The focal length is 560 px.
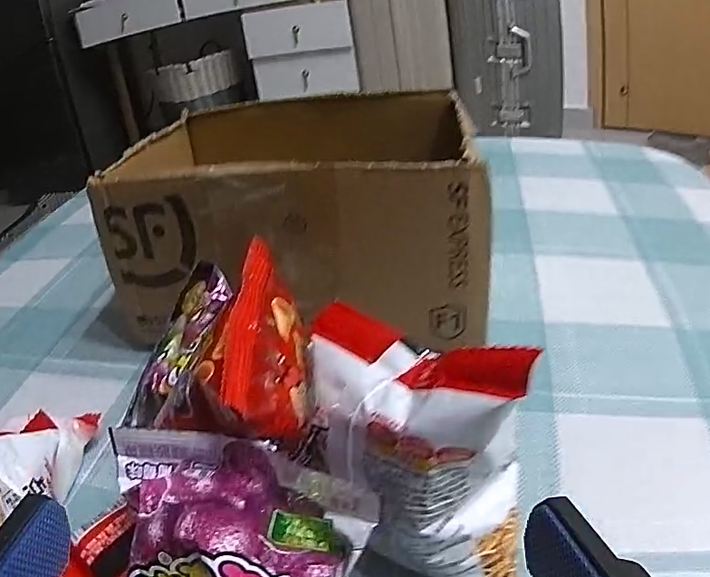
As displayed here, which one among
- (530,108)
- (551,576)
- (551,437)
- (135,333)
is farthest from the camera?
(530,108)

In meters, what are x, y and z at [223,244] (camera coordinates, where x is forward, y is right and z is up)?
(0.278, -0.067, 0.023)

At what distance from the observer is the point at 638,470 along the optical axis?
0.221m

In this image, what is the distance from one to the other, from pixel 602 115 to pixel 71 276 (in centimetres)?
241.8

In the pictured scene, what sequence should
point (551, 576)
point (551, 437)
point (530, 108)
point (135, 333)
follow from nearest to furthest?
1. point (551, 576)
2. point (551, 437)
3. point (135, 333)
4. point (530, 108)

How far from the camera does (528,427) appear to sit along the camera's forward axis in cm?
25.3

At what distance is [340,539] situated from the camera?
6.20 inches

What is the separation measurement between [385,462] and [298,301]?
147 mm

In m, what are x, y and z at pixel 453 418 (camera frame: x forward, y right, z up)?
(0.145, 0.027, -0.034)

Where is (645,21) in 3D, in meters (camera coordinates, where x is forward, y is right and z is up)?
(2.009, 1.297, 1.198)

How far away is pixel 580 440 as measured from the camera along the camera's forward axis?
24.1cm

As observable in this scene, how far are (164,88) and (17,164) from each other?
0.858 meters

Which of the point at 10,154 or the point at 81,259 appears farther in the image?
the point at 10,154

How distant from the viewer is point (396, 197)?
0.818 ft

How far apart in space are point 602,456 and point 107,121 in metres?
2.423

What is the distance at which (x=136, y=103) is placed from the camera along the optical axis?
214.7cm

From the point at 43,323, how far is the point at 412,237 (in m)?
0.296

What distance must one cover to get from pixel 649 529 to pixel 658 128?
2.588 metres

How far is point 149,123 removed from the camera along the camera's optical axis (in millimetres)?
2214

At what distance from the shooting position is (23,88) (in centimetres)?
198.9

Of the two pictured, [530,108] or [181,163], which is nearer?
[181,163]

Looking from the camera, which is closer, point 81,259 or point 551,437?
point 551,437

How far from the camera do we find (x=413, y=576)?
0.190 m
